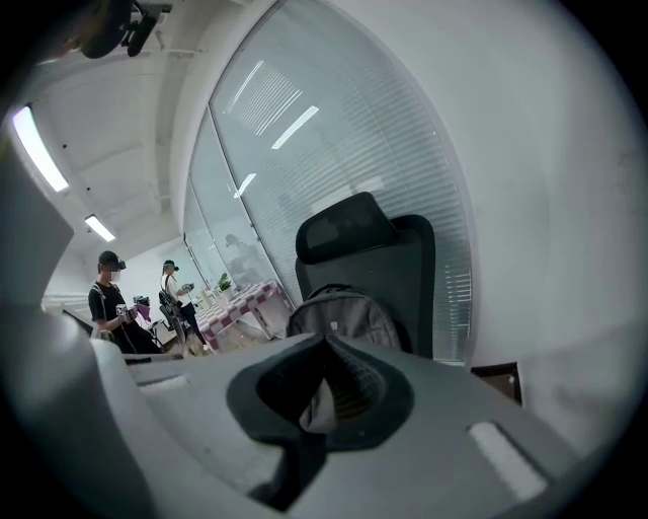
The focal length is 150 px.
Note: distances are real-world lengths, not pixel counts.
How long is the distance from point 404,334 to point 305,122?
861 mm

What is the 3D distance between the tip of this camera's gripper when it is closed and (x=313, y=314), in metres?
0.36

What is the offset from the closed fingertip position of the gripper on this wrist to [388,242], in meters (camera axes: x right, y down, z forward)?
(0.190, -0.099, 0.317)

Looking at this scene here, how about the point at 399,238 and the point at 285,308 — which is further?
the point at 285,308

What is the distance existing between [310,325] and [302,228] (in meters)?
0.35

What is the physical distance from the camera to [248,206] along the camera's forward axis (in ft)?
3.18

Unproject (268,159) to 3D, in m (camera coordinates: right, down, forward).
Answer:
(-0.299, -0.527, 0.705)

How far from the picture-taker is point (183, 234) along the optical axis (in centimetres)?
332.1

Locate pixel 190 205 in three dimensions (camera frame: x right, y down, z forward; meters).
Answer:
(-2.101, -0.837, 1.871)

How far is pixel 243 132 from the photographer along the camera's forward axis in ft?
2.35

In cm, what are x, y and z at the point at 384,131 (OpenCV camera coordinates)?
(19.5, -42.0, 40.0)

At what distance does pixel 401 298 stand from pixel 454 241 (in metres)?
0.28

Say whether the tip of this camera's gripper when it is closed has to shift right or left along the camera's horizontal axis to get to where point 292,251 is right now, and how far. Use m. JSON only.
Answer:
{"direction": "left", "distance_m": 0.191}

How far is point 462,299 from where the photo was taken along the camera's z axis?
18.51 inches

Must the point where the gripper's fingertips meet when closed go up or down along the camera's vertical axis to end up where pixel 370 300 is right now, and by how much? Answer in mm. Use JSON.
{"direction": "down", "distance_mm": 59}

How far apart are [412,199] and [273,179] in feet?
2.21

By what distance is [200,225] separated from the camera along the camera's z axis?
1.86m

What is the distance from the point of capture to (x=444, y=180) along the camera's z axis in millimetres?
371

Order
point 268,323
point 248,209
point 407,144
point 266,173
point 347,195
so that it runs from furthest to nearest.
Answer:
point 268,323, point 248,209, point 266,173, point 347,195, point 407,144

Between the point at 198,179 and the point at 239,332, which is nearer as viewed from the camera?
the point at 198,179

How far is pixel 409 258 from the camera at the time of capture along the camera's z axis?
39.4 centimetres

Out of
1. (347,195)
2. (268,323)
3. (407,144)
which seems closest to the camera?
(407,144)

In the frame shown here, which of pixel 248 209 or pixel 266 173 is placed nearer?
pixel 266 173

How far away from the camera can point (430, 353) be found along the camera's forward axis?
0.34 metres

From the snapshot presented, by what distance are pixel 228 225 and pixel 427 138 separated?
1538 mm

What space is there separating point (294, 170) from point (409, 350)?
0.82 m

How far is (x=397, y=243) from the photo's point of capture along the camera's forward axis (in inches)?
16.21
